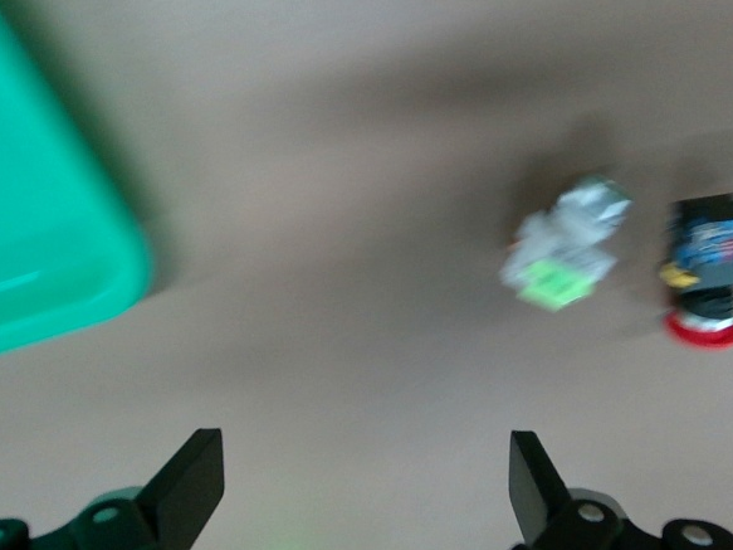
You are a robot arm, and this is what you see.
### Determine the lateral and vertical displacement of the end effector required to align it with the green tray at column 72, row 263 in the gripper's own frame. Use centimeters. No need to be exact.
left by 17cm, up by 5cm

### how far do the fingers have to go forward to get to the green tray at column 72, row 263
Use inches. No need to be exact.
4in

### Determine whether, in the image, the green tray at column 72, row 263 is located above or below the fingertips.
above

